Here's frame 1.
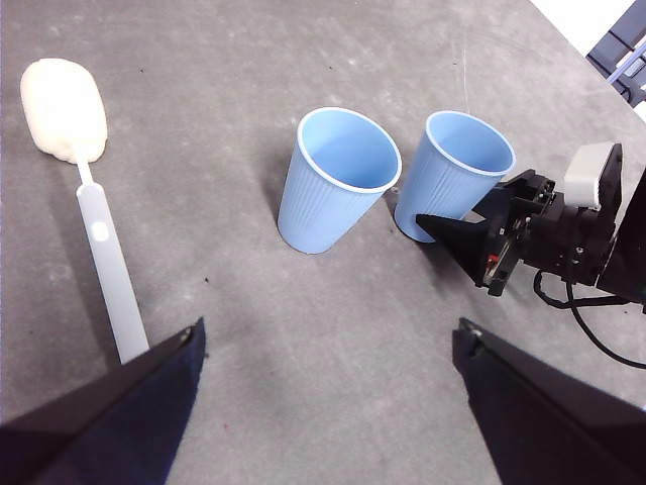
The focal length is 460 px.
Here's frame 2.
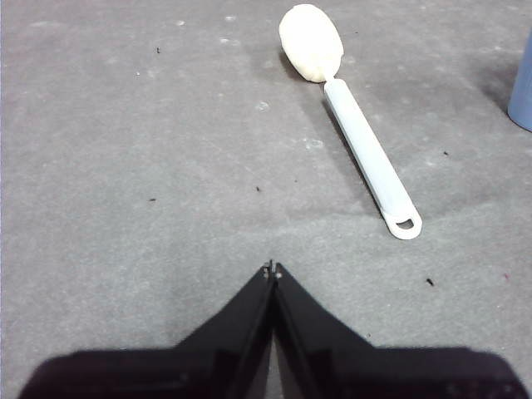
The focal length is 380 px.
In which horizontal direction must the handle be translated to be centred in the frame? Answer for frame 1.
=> Right.
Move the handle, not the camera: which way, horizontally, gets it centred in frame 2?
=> Left.
